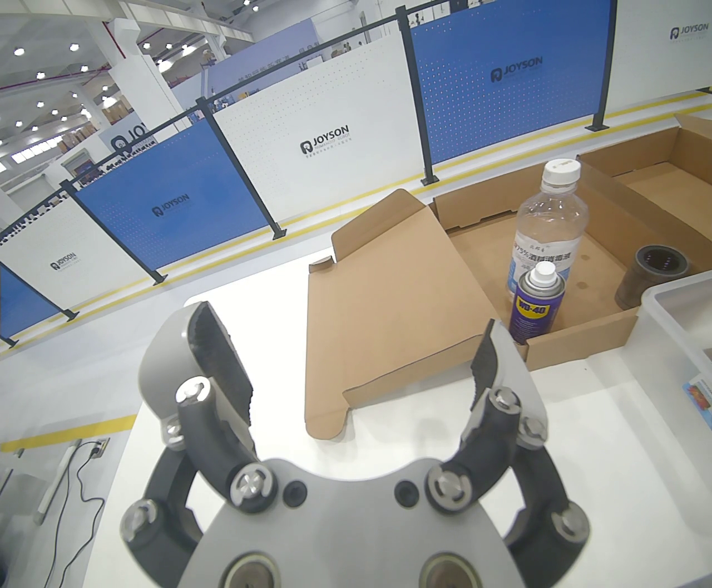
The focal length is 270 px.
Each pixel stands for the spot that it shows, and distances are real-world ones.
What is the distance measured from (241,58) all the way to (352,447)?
10.794ft

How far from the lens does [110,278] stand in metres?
2.869

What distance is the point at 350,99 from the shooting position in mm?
1906

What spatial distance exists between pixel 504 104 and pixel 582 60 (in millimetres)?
624

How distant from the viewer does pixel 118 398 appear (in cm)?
172.6

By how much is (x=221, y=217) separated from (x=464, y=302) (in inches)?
103.92

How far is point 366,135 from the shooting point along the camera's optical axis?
208.0cm

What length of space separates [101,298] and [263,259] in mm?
2316

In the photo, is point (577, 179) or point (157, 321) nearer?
point (577, 179)

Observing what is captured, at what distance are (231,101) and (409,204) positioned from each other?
2301mm

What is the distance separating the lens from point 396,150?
2.175 m

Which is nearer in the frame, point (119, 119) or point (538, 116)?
point (538, 116)

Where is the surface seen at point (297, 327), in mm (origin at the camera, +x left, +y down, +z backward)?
(90, 41, -471)

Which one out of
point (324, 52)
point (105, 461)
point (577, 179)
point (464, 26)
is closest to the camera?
point (577, 179)

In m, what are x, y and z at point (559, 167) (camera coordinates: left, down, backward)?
(-0.193, -0.126, -0.233)

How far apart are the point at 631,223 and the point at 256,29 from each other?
3.470m

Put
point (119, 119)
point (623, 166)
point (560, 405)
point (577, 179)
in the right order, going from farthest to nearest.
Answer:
point (119, 119)
point (623, 166)
point (560, 405)
point (577, 179)

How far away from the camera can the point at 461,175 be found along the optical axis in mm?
2221

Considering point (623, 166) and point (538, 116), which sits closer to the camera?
point (623, 166)

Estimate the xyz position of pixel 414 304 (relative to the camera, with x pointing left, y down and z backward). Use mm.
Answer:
(-89, -1, -366)

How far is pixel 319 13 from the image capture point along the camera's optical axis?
2079mm

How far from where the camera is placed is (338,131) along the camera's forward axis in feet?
6.703

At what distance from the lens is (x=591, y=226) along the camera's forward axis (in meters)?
0.388
